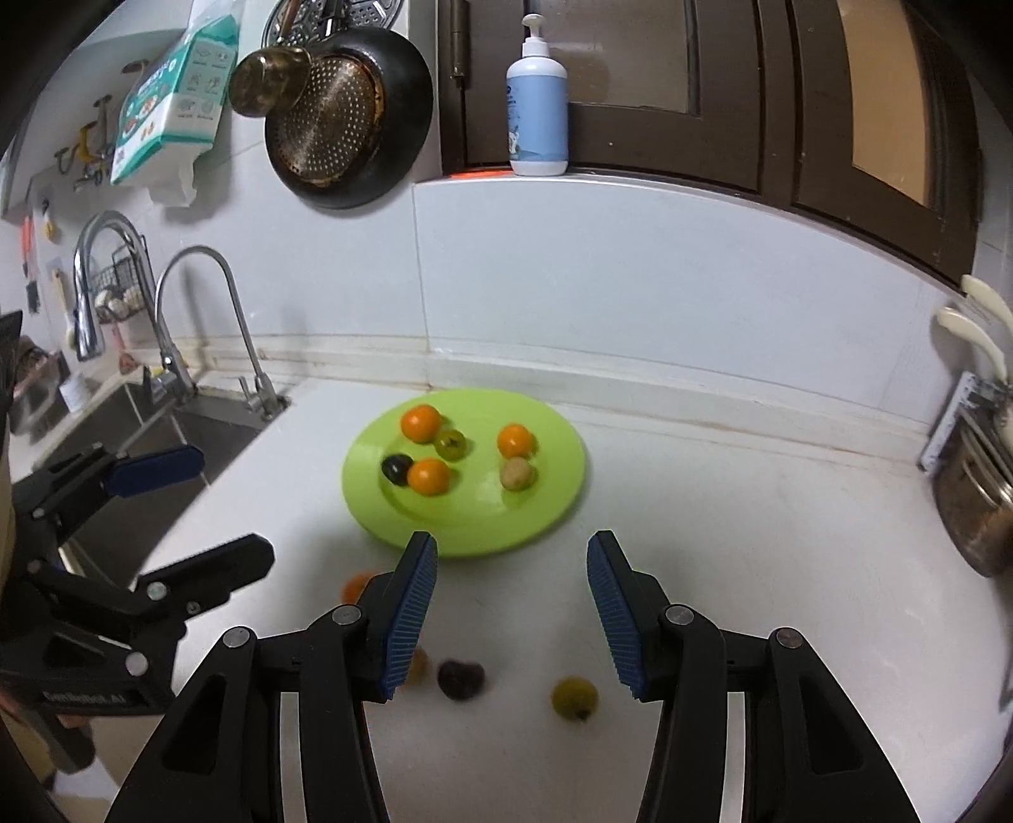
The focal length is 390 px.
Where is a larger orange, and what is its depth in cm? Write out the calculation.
Location: (420, 424)
Opposite edges: (412, 440), (429, 405)
Size in pixels = sqrt((429 - 412)^2 + (440 - 405)^2) = 39 px
Real size ≈ 3.7 cm
Depth = focal length * real size / size in pixels = 390 * 3.7 / 39 = 37.0 cm
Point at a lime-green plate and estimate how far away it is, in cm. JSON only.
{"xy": [480, 518], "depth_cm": 30.3}
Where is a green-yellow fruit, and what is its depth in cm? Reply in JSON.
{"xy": [575, 696], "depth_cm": 17.6}
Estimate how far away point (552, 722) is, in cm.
18.3
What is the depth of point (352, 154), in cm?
28.5
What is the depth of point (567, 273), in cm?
36.1
